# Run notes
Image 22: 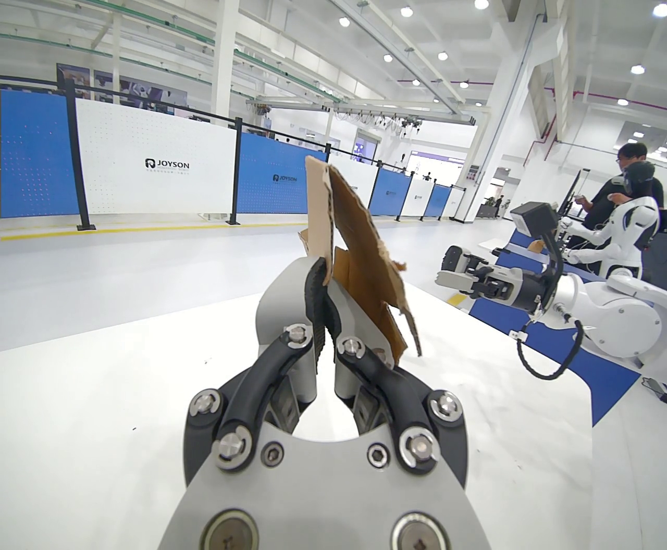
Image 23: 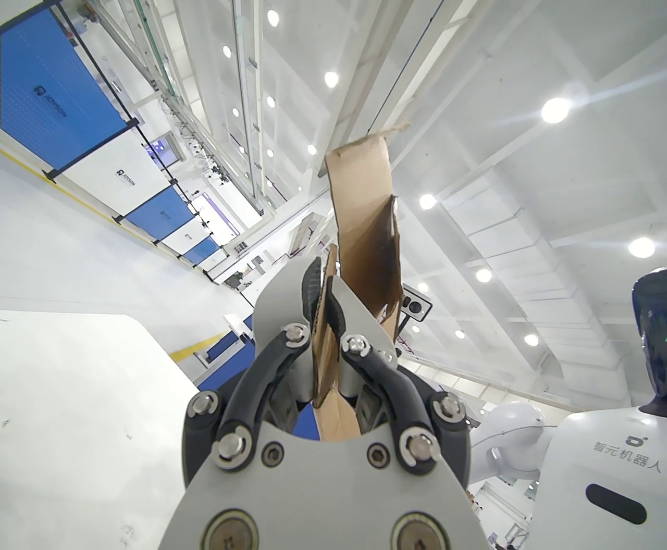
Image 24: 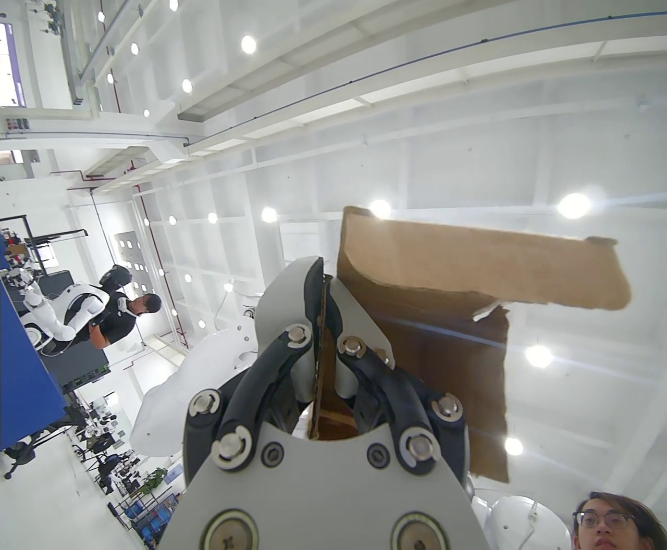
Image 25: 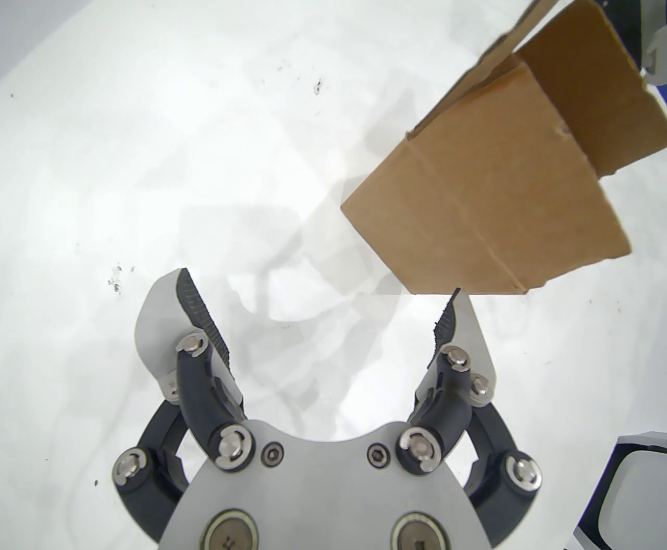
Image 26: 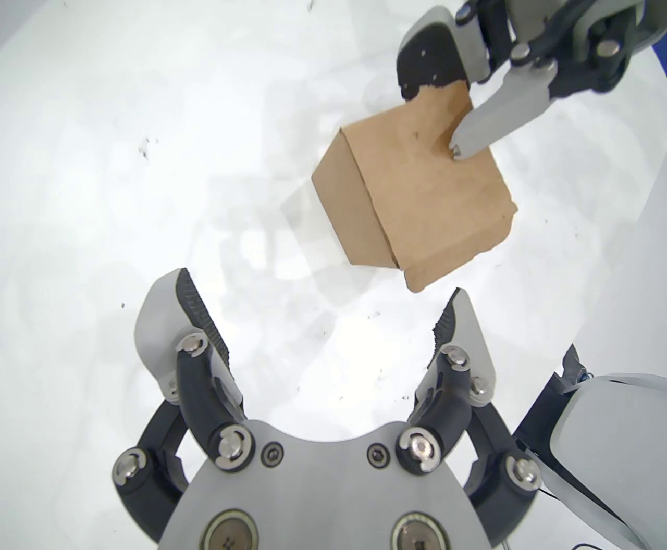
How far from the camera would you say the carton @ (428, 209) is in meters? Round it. 0.13
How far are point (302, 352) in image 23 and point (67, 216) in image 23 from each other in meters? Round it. 3.48
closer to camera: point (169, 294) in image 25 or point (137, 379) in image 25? point (169, 294) in image 25
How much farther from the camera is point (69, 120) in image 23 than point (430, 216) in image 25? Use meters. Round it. 2.09
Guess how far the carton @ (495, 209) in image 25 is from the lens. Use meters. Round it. 0.09
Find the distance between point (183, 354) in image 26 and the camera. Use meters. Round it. 0.08
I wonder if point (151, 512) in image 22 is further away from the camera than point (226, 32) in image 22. no
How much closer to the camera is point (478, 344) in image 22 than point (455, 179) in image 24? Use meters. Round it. 3.64
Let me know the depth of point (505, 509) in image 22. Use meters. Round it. 0.25
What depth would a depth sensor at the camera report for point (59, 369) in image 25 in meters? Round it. 0.12
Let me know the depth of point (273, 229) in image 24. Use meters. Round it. 6.18
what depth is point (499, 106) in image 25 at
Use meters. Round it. 0.06
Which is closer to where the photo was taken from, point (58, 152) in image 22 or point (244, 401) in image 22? point (244, 401) in image 22
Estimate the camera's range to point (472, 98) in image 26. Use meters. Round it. 0.23
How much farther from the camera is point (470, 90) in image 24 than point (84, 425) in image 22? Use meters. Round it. 3.46
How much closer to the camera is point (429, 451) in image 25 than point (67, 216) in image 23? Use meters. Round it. 2.28
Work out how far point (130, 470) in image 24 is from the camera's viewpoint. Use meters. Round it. 6.23
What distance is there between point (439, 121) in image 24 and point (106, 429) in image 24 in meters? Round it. 10.72
